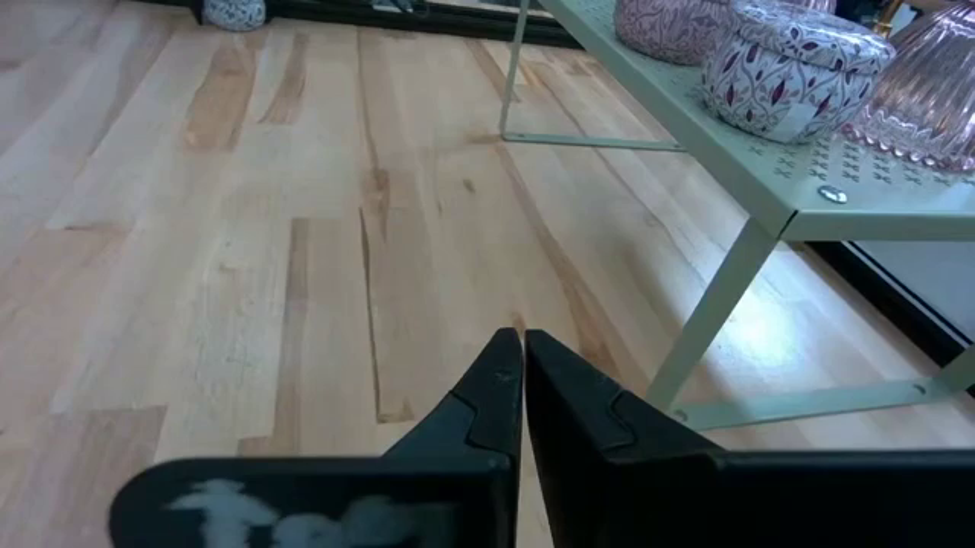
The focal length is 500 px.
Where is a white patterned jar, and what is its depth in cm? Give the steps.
Location: (797, 60)
Edges: (721, 38), (860, 107)
Span in pixels = √((860 - 721)² + (107 - 38)²) = 155 px
Physical span ≈ 5.6 cm
Distance = focal length × physical span / span in pixels = 500 × 5.6 / 155 = 18.1 cm
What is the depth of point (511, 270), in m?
0.32
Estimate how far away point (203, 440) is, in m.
0.20
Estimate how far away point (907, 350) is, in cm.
33.3
